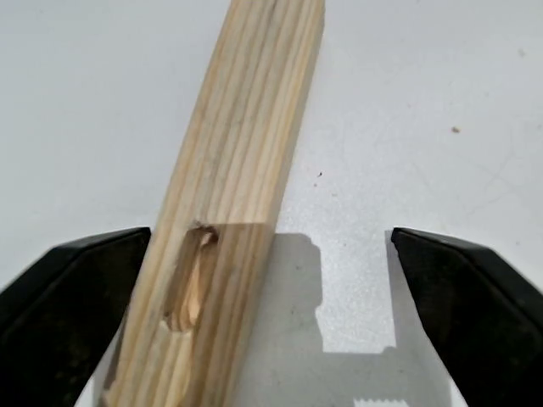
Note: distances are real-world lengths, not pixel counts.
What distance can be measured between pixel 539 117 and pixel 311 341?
0.13 metres

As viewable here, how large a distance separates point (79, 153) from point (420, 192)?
14.2cm

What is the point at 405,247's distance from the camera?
0.267ft

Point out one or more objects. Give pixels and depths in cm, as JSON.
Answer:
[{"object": "loose leg", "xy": [245, 127], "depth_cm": 8.8}]

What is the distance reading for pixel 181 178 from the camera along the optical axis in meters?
0.09

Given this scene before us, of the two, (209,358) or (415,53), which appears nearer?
(209,358)

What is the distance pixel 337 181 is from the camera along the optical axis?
10.4 cm

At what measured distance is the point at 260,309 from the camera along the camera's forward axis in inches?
3.72

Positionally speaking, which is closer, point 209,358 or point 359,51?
point 209,358

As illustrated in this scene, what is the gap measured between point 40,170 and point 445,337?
16.0 centimetres

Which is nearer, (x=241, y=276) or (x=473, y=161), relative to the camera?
(x=241, y=276)

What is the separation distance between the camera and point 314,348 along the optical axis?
91 millimetres

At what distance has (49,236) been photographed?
0.10 metres

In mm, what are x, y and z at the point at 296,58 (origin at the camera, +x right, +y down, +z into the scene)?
(9, -58, 94)

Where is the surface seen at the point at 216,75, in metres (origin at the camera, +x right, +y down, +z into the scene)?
(-0.020, -0.052, 0.094)

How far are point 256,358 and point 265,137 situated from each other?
0.251 feet

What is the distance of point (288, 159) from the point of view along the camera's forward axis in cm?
9.7

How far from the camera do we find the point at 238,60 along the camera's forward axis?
0.09m
